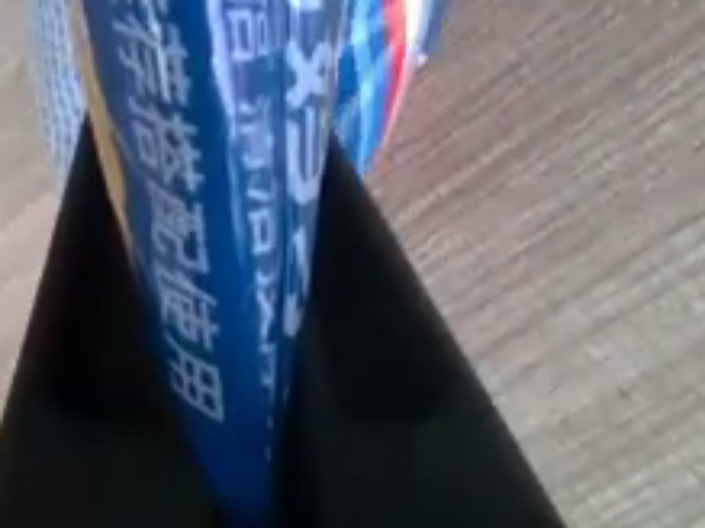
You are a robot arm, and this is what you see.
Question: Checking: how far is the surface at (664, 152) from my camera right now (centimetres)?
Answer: Looks like 17.6 cm.

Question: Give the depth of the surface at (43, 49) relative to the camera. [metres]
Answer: Somewhere near 0.169 m.

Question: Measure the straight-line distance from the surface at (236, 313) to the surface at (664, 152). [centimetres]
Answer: 11.4 cm

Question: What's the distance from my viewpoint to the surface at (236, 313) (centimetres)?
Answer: Around 7.8 cm.

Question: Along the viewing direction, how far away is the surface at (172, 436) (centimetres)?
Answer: Estimated at 8.4 cm.

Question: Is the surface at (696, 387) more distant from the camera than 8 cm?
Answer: Yep

